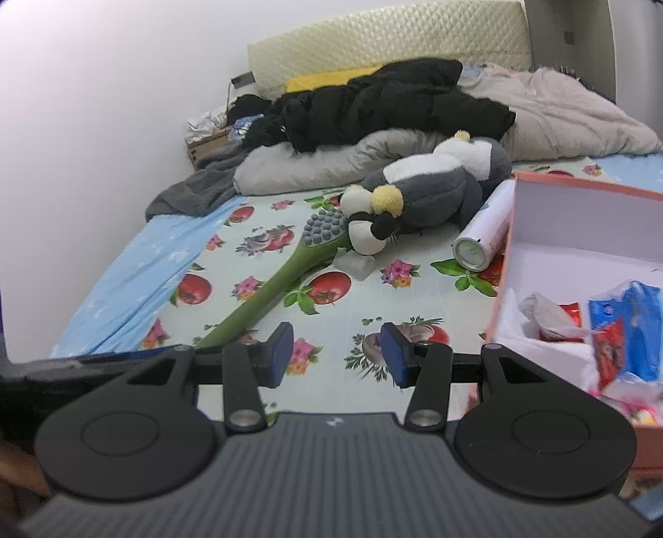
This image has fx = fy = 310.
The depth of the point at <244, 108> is 1714 millimeters.
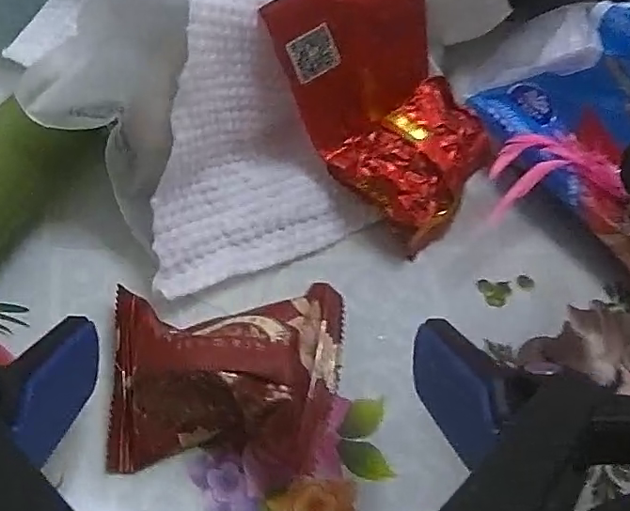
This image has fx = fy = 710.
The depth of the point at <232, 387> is 164 millimeters.
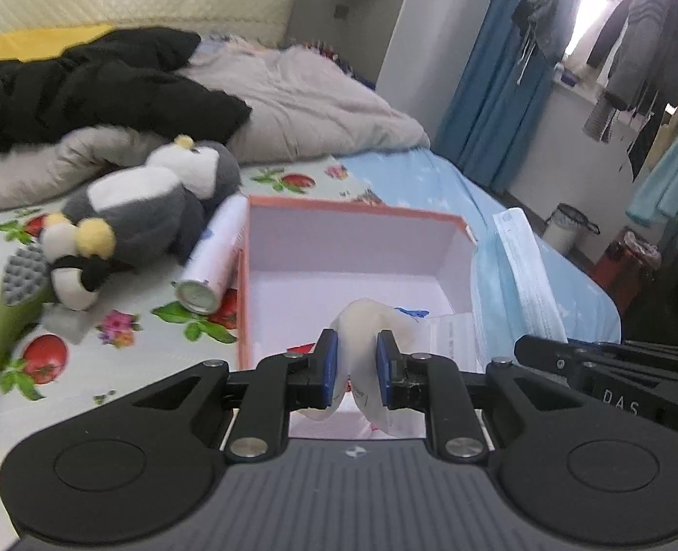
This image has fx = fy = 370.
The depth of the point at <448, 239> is 523 millimeters.
